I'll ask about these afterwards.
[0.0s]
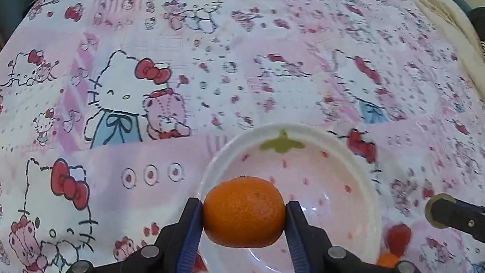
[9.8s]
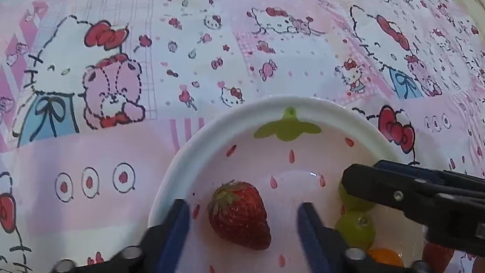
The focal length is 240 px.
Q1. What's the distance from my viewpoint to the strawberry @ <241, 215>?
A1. 12.3cm

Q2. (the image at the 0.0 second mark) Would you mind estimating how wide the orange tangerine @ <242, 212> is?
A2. 3.9cm

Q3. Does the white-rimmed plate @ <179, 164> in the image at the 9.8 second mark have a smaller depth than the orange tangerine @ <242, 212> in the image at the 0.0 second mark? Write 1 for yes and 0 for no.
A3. 0

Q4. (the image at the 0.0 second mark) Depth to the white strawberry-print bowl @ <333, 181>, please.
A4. 25.8cm

